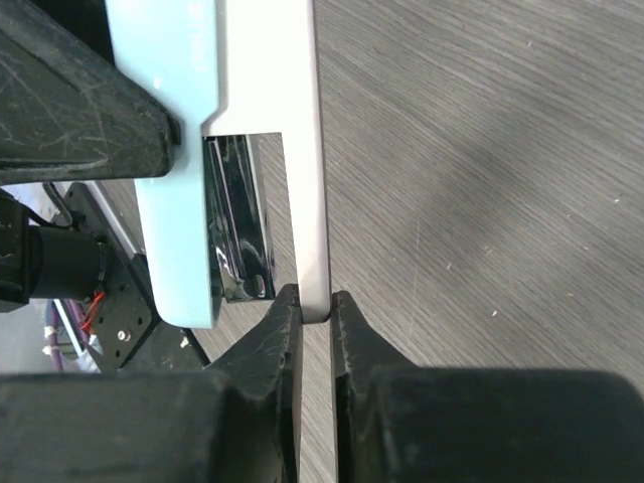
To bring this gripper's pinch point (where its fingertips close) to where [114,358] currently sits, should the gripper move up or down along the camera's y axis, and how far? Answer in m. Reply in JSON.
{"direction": "down", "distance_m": 0.083}

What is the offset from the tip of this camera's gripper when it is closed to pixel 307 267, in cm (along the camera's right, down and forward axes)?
(-0.3, -1.3, -3.4)

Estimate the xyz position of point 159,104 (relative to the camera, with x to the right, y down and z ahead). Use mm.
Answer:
(-32, -27, 87)

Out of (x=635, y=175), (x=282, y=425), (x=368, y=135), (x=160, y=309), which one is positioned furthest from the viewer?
(x=368, y=135)

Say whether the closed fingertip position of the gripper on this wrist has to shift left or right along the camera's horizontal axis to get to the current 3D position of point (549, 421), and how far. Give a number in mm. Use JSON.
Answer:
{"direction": "right", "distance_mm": 18}

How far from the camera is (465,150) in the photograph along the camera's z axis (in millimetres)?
245

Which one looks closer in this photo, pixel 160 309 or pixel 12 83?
pixel 12 83

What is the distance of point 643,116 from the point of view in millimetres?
202

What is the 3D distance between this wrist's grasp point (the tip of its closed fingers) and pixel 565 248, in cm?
13.8

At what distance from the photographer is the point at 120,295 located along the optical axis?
38.6cm

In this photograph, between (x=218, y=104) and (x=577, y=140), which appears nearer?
(x=218, y=104)

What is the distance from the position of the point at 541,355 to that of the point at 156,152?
0.661 feet

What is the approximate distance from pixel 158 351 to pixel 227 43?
12.85 inches

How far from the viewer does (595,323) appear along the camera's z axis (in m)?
0.201

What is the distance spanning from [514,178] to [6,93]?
21.9 cm

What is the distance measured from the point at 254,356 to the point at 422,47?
9.58 inches

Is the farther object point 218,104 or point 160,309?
point 160,309

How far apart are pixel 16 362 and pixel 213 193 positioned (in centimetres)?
52.2

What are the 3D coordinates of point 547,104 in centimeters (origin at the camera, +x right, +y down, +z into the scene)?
(11.8, -7.2, 22.5)

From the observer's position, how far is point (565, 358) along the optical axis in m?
0.205

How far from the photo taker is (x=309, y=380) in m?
0.281

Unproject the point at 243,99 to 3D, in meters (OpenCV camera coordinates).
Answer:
(-0.016, -0.029, 0.089)

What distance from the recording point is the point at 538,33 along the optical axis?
232 millimetres

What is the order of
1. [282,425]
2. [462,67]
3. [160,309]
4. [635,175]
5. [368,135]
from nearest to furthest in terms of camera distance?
1. [282,425]
2. [160,309]
3. [635,175]
4. [462,67]
5. [368,135]

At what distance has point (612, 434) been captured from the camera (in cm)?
3.0

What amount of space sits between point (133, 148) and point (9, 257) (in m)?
0.299

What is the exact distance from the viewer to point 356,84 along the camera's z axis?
0.291 metres
